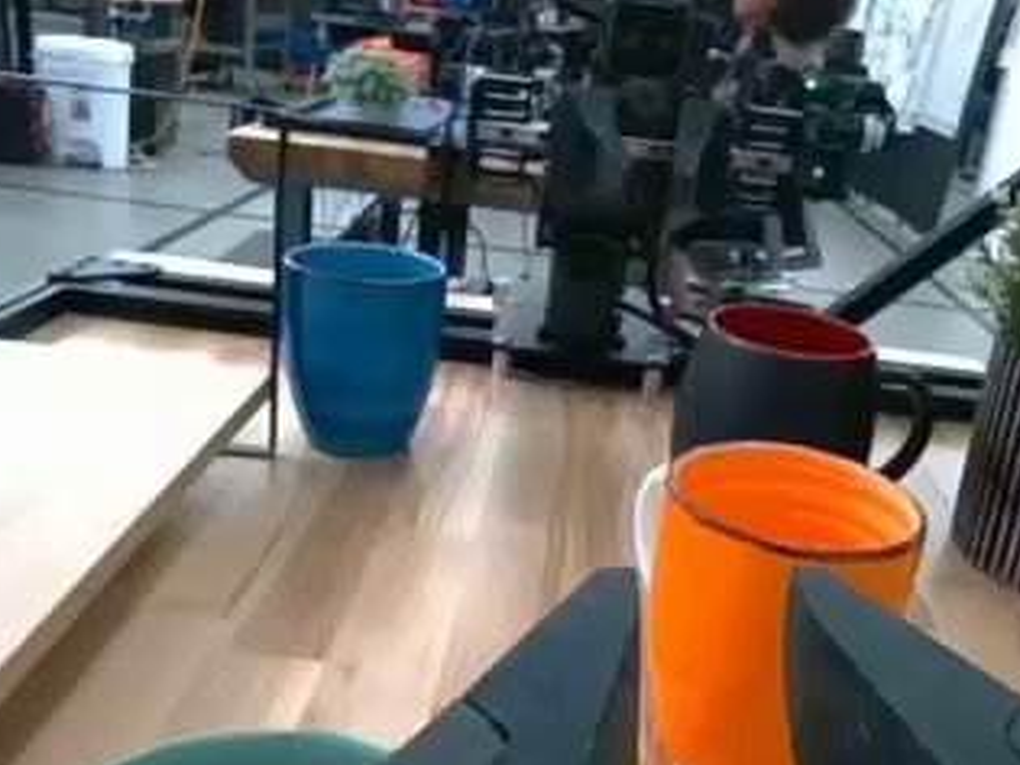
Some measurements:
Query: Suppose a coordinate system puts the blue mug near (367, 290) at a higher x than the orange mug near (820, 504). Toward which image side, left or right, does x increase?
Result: left
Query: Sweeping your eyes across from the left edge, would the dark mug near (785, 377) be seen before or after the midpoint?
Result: after
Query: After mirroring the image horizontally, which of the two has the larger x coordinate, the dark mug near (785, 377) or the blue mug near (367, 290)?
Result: the blue mug
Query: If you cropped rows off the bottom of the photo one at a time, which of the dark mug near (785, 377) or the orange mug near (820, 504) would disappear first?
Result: the orange mug
